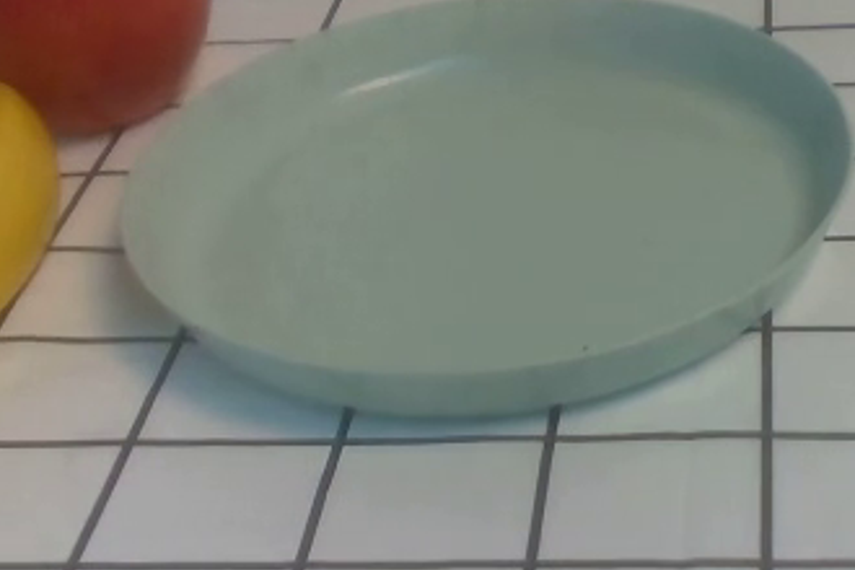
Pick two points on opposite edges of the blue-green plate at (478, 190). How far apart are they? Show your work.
True span ~ 18.2 cm
Opposite edges: (130, 262), (852, 151)
Span in the image = sqrt((852 - 130)**2 + (262 - 151)**2) = 730 px
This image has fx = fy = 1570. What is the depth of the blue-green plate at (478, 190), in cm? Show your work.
Distance from the camera = focal length * true span / span in the image = 1570 * 18.2 / 730 = 39.1 cm
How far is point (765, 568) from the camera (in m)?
0.314
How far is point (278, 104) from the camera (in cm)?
44.9
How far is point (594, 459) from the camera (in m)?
0.342
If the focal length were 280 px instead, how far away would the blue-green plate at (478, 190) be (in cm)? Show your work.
Distance from the camera = focal length * true span / span in the image = 280 * 18.2 / 730 = 7.0 cm
